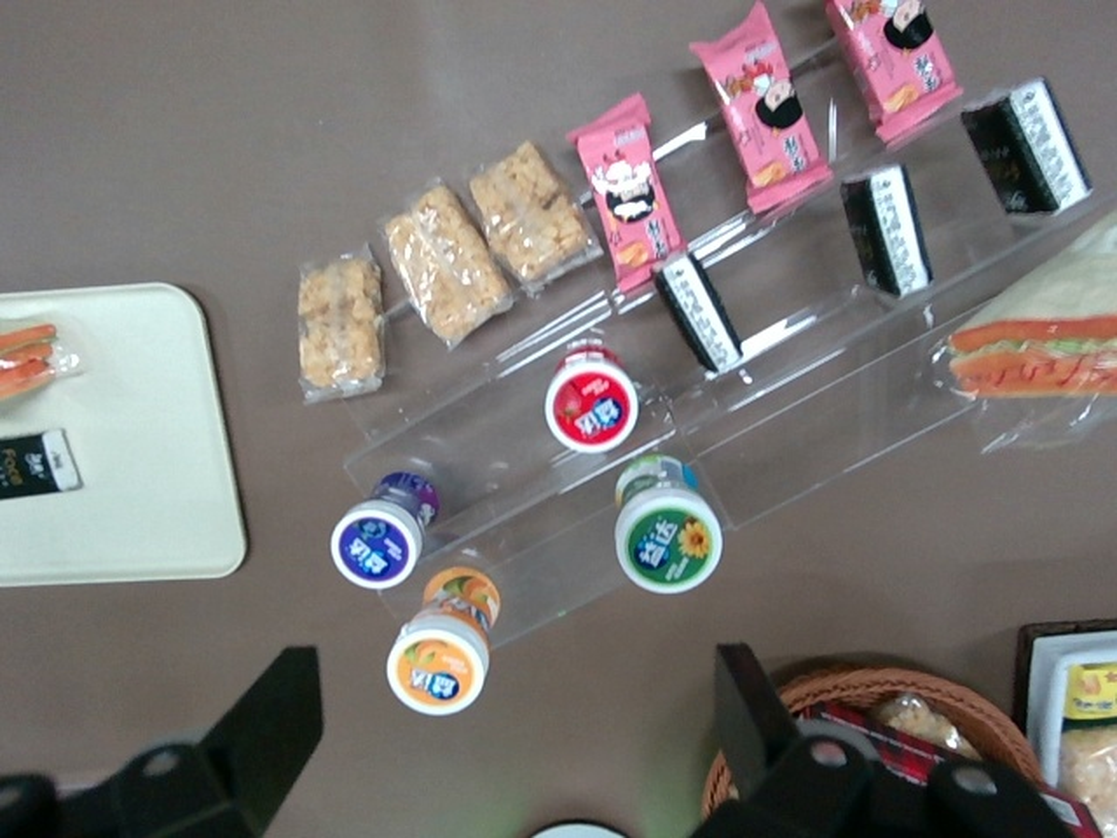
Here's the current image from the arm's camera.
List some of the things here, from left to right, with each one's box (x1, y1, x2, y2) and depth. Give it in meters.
1. white tray: [0, 285, 246, 587]; 0.587 m
2. clear plastic tray: [346, 42, 1098, 646]; 0.551 m
3. pink snack packet: [567, 94, 686, 292]; 0.458 m
4. pink snack packet: [689, 2, 833, 213]; 0.442 m
5. brown wicker basket: [702, 667, 1042, 819]; 0.562 m
6. pink snack packet: [826, 0, 962, 143]; 0.439 m
7. wrapped sandwich: [948, 213, 1117, 398]; 0.329 m

